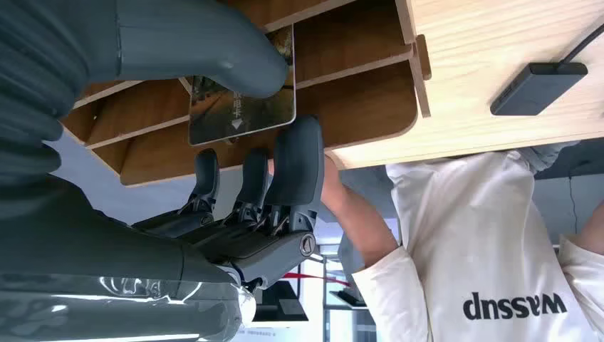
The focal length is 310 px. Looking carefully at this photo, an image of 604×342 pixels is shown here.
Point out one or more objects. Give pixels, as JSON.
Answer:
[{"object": "glossy rectangular printed card", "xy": [243, 107]}]

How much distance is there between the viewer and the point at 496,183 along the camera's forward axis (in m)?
0.54
